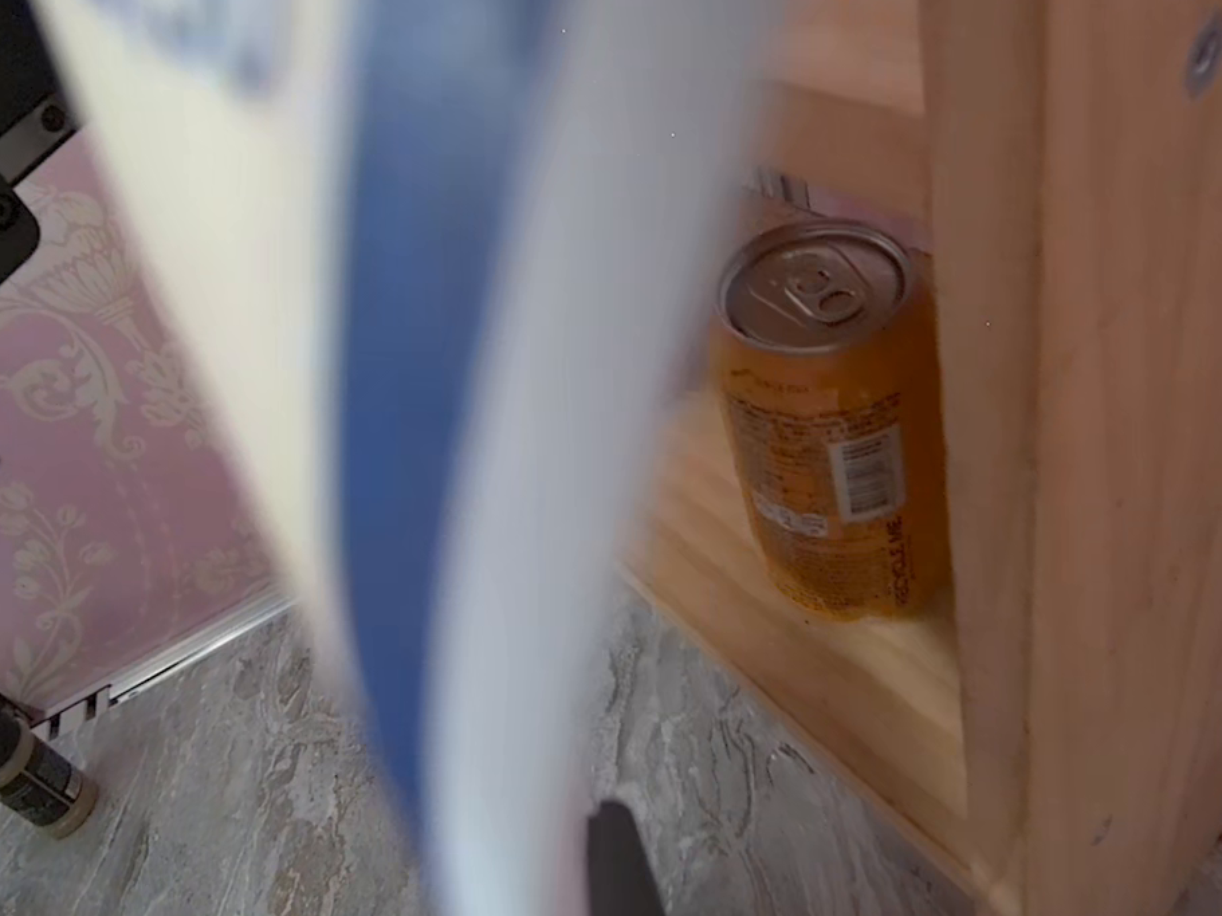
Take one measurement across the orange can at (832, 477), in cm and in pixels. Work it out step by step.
True size ≈ 12.0 cm
Opposite edges: (818, 216), (840, 620)
Size in the image = √((840 − 818)² + (620 − 216)²) = 405 px
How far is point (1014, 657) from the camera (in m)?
0.159
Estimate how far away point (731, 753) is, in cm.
50.7
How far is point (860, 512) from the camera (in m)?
0.258
